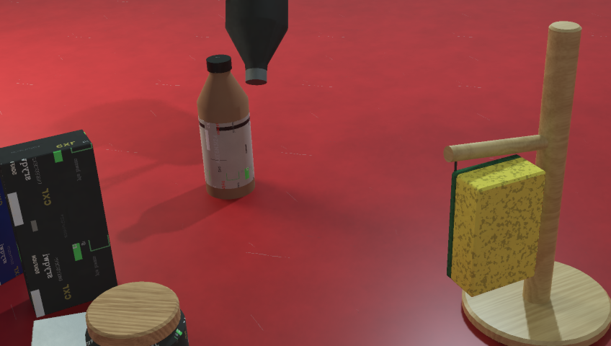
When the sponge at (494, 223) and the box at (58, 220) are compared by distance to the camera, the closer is the sponge.
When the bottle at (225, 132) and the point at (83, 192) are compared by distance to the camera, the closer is the point at (83, 192).
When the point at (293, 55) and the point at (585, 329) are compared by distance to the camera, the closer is the point at (585, 329).
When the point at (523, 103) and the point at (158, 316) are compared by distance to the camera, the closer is the point at (158, 316).
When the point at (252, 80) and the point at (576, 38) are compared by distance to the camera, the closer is the point at (576, 38).
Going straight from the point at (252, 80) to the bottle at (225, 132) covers 15 centimeters.
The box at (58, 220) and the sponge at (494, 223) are 42 centimeters apart.
